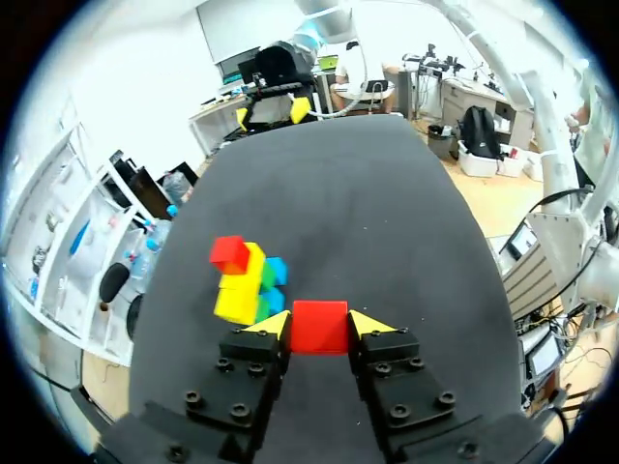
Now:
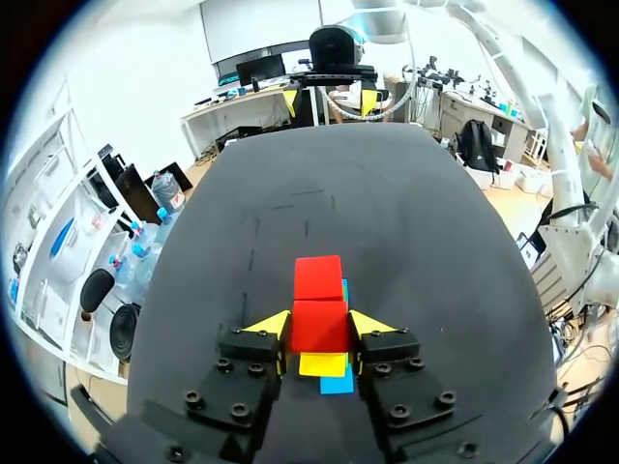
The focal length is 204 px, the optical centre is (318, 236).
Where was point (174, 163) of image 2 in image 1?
[184, 163]
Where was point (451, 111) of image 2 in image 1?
[451, 98]
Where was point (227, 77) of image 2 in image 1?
[231, 76]
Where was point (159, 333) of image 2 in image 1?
[158, 303]
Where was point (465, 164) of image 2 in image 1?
[468, 152]
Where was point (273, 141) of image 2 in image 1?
[259, 142]
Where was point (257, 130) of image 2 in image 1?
[263, 125]
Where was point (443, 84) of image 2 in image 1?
[442, 71]
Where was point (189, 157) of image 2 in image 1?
[199, 155]
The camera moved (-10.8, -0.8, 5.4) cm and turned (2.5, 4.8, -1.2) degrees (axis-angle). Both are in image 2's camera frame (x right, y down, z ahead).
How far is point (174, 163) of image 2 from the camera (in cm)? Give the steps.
Same point in image 1: (184, 163)
Lens distortion: too large to triangulate
Depth by eye ≈ 152.3 cm
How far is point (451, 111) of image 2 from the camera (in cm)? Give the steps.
Same point in image 1: (451, 98)
Lens distortion: too large to triangulate
Depth by eye ≈ 134.3 cm
